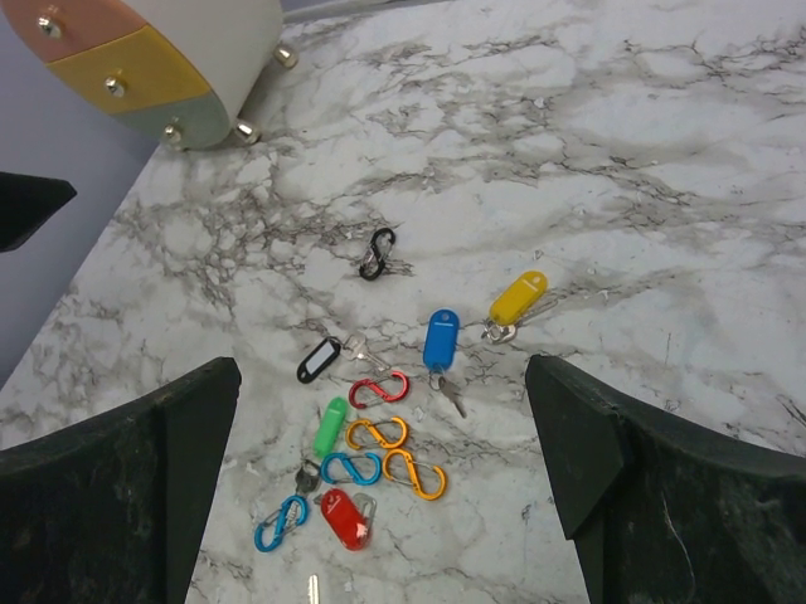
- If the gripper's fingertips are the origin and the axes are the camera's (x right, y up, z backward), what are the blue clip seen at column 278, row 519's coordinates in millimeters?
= (-88, -143, -220)
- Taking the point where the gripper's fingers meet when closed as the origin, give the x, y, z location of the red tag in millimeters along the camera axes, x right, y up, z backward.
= (-31, -135, -190)
